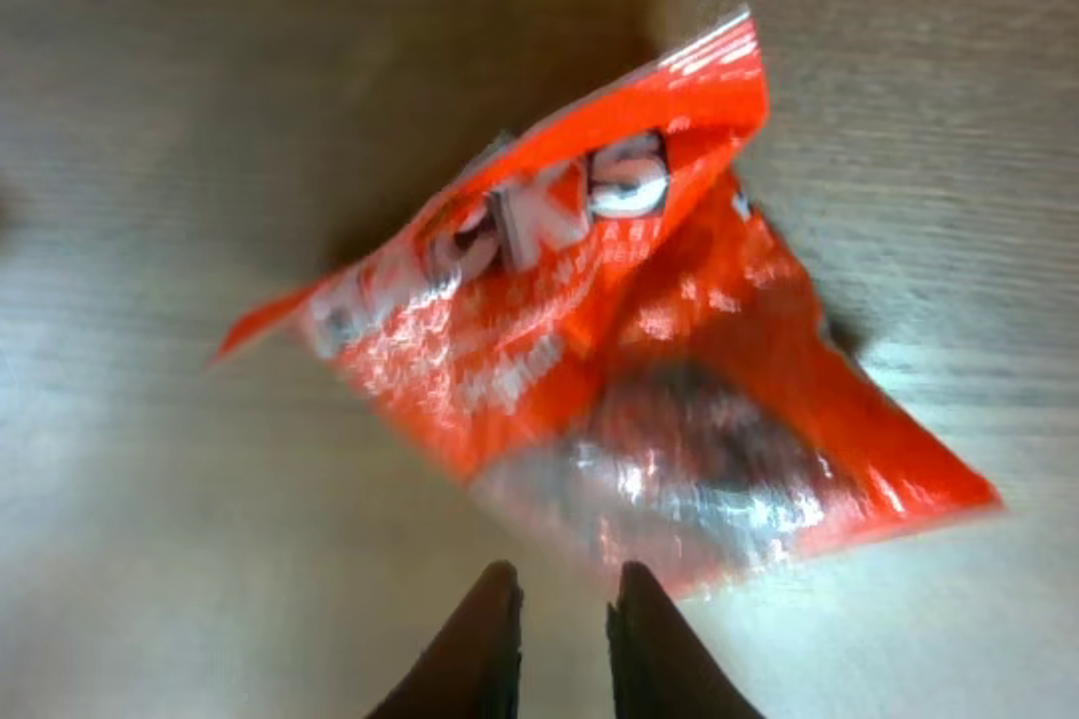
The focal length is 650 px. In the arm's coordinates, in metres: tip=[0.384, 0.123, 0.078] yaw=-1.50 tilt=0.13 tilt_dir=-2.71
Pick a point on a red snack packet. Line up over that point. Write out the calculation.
Red snack packet: at (576, 328)
Going straight down, the gripper lands at: (553, 384)
Gap right in the picture ~ 0.005 m
Gap up in the picture ~ 0.012 m
Picture right, in the arm's axes = (cos(yaw), sin(yaw)) = (cos(-1.50), sin(-1.50)) = (0.071, -0.997)
Picture up, in the arm's axes = (-sin(yaw), cos(yaw)) = (0.997, 0.071)
Move = gap right * picture right + gap up * picture up = 0.005 * (0.071, -0.997) + 0.012 * (0.997, 0.071) = (0.012, -0.004) m
Target = tip + move = (0.384, 0.123) + (0.012, -0.004) = (0.396, 0.119) m
Distance to move = sqrt(0.012**2 + (-0.004)**2) = 0.013 m
Lined up before the move (within 0.02 m)? 0.013 < 0.02, so yes
